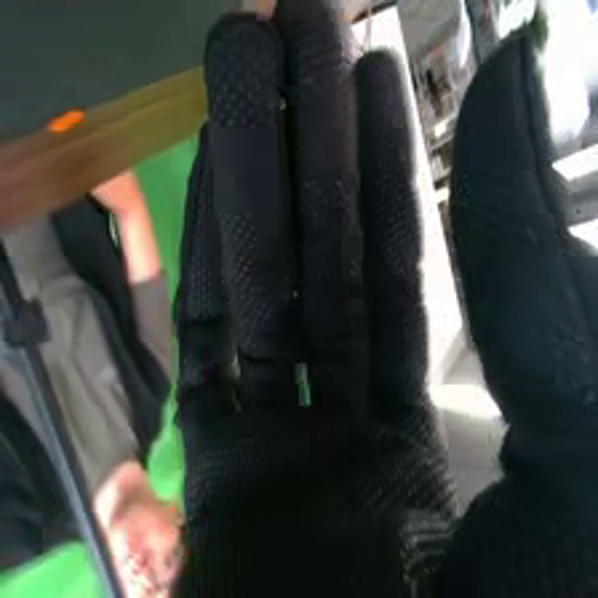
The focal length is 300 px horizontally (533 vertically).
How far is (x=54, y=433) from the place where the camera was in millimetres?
340

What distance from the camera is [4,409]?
2.012 ft

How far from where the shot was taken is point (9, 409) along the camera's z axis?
2.027ft
